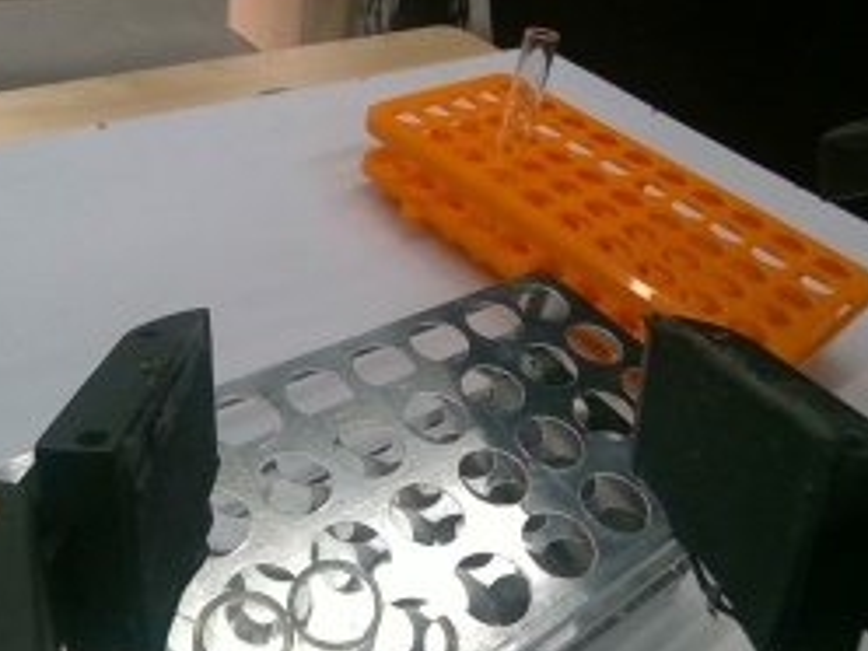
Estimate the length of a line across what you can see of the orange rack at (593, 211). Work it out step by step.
Actual span ≈ 24.1 cm
Opposite edges: (380, 106), (820, 345)
Span in the image = √((820 − 380)² + (345 − 106)²) = 501 px
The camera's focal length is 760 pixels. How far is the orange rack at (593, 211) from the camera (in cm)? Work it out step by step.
Depth = focal length × actual span ÷ span in the image = 760 × 24.1 ÷ 501 = 36.6 cm
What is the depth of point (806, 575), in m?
0.072
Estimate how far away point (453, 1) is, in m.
1.524
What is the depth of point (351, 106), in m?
0.518
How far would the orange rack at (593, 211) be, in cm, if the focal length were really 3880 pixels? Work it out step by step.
Depth = focal length × actual span ÷ span in the image = 3880 × 24.1 ÷ 501 = 186.6 cm
